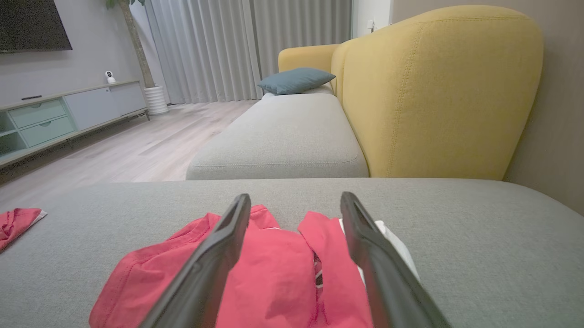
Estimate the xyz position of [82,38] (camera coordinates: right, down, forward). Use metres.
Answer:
(-2.294, -1.579, 2.325)

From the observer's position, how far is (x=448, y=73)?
437 mm

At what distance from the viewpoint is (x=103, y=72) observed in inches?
101.85

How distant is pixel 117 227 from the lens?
14.35 inches

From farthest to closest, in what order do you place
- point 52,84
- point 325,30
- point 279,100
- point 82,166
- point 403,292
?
point 325,30, point 52,84, point 82,166, point 279,100, point 403,292

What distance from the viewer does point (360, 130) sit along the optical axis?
2.578 feet

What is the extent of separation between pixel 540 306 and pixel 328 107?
41.83 inches

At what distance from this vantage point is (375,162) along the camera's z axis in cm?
62.3

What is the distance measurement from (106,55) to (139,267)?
3554 mm

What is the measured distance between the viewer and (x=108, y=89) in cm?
231.4

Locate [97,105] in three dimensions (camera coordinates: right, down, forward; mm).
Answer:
(-1961, -772, 2199)

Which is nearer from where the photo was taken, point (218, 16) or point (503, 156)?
point (503, 156)

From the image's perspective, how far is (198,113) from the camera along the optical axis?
3.05 metres

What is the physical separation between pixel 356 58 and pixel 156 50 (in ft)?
12.45

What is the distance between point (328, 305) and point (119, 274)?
216mm

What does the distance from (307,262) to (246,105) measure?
3.45 m

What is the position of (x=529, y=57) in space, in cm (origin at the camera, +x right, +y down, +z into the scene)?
(45.9, -24.2, 40.7)

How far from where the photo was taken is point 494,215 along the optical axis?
0.33 metres

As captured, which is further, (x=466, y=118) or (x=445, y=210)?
(x=466, y=118)

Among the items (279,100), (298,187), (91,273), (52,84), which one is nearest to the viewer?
(91,273)

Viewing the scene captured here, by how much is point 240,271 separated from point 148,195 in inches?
14.32

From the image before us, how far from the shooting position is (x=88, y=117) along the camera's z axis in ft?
6.90
